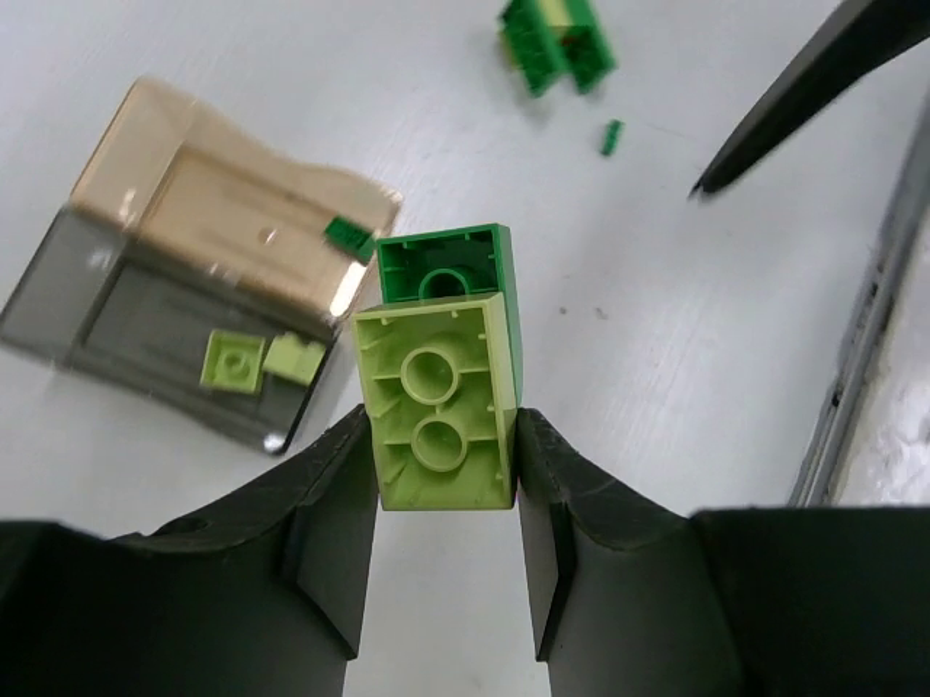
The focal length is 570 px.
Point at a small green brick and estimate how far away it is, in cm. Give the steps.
Position in the image: (292, 359)
Edge pixels: (269, 349), (317, 367)
Span in pixels = √((317 − 269)² + (367 − 349)²) = 51 px
True span ≈ 3.0 cm
Distance from the camera = focal length × true span / span in pixels = 570 × 3.0 / 51 = 33.5 cm
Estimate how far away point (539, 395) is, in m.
0.390
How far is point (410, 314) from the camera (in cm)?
12.3
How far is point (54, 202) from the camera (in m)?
0.355
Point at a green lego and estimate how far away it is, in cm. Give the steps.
Position in the image: (433, 356)
Edge pixels: (427, 301), (451, 508)
Span in pixels = √((451 − 427)² + (508 − 301)²) = 208 px
True span ≈ 4.9 cm
Distance from the camera = focal length × true span / span in pixels = 570 × 4.9 / 208 = 13.4 cm
